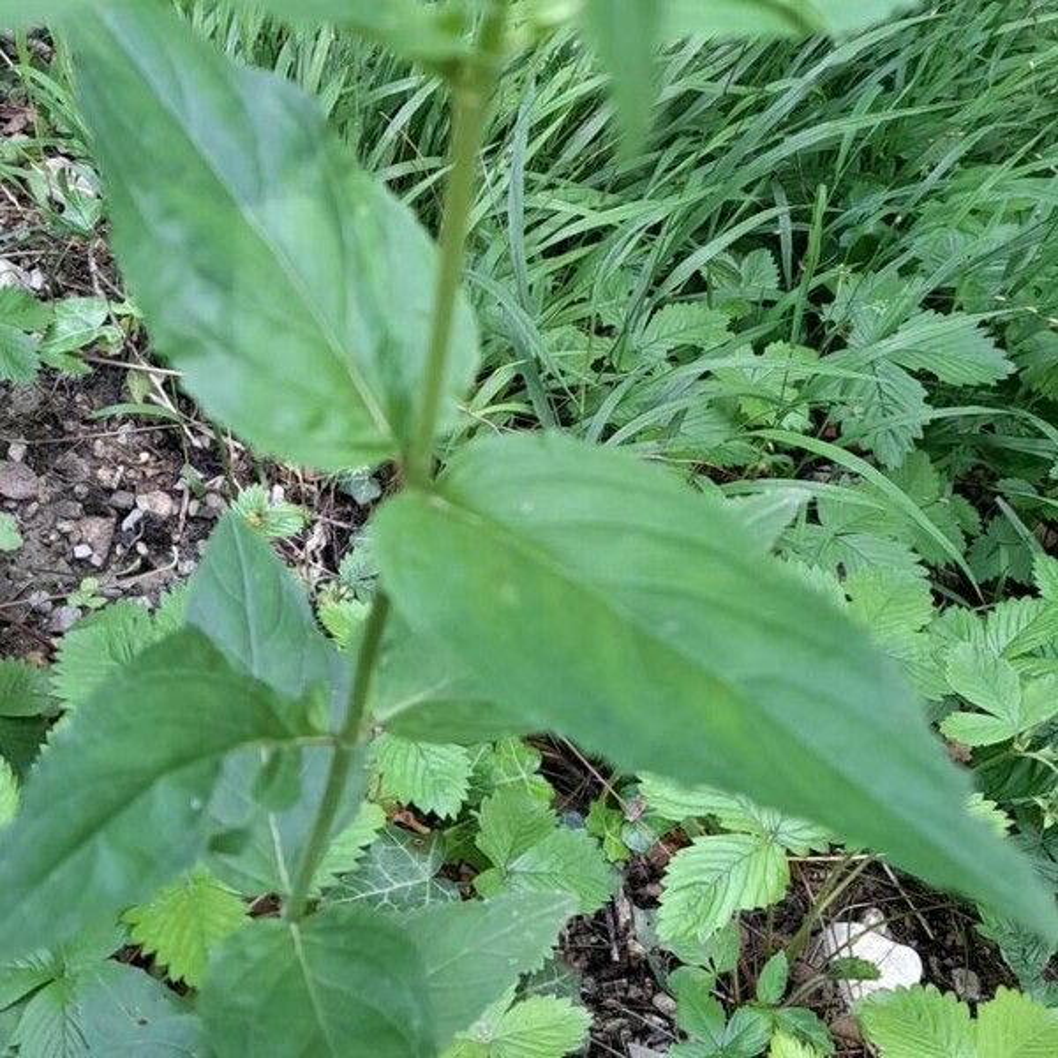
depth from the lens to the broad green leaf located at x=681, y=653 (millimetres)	287
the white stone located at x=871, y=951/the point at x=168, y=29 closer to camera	point at x=168, y=29
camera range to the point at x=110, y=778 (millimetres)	331
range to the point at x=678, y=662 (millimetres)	287
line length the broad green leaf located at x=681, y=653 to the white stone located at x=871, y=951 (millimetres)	403
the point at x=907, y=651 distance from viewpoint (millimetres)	611
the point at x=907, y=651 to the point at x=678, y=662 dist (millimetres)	339
